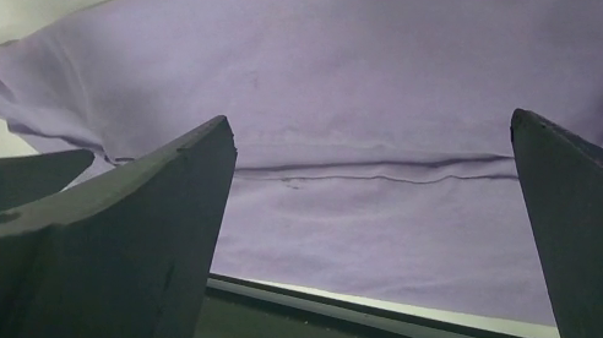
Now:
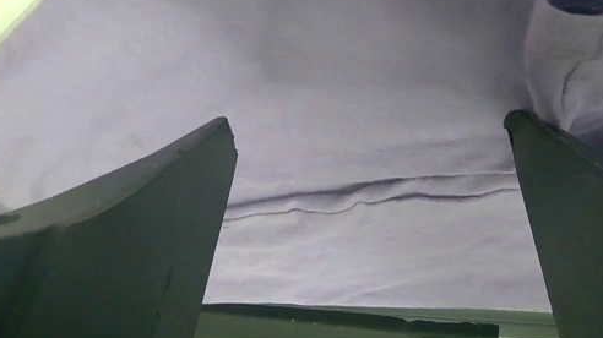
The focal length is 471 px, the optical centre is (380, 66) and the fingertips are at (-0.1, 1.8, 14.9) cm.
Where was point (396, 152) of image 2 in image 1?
[503, 127]
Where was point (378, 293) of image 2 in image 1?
[420, 290]
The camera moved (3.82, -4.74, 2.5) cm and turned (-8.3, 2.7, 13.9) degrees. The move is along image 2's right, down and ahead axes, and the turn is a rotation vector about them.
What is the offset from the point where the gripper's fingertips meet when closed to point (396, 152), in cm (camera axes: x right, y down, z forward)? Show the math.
In image 1: (503, 127)
Lens distortion: small
Without the rotation = (503, 127) rotated by (8.3, -2.7, -13.9) degrees = (482, 31)
Shift in y = 31 - 152 = -121 px
Pixels from centre = 31 - 66 = -35 px
Depth = (focal length · move down - pixels from centre · move ahead) / shift = (471 · (-4.74) - (-35) · 2.5) / (-121) = (-2232.54 - (-87.5)) / (-121) = -2145.04 / (-121) = 17.7 cm
Right of the camera = (x - centre x) · depth / focal length = (396 - 380) · 17.7 / 471 = 0.6 cm
Down from the camera = (y - centre y) · depth / focal length = (152 - 66) · 17.7 / 471 = 3.2 cm
Offset = (right, down, depth) - fingertips = (0.6, 3.2, 17.7) - (-0.1, 1.8, 14.9) = (0.7, 1.4, 2.8) cm
If I closed now, would that point be between the fingertips? no
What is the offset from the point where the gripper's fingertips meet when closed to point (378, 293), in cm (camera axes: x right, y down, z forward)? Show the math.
In image 1: (420, 290)
Lens distortion: small
Without the rotation = (420, 290) rotated by (8.3, -2.7, -13.9) degrees = (438, 199)
Shift in y = 199 - 293 = -94 px
Pixels from centre = 199 - 66 = 133 px
Depth = (focal length · move down - pixels from centre · move ahead) / shift = (471 · (-4.74) - 133 · 2.5) / (-94) = (-2232.54 - 332.5) / (-94) = -2565.04 / (-94) = 27.3 cm
Right of the camera ≈ -0.1 cm
Down from the camera ≈ 13.3 cm
Offset = (right, down, depth) - fingertips = (-0.1, 13.3, 27.3) - (-0.1, 1.8, 14.9) = (0.0, 11.5, 12.4) cm
If I closed now, would that point be between the fingertips? no
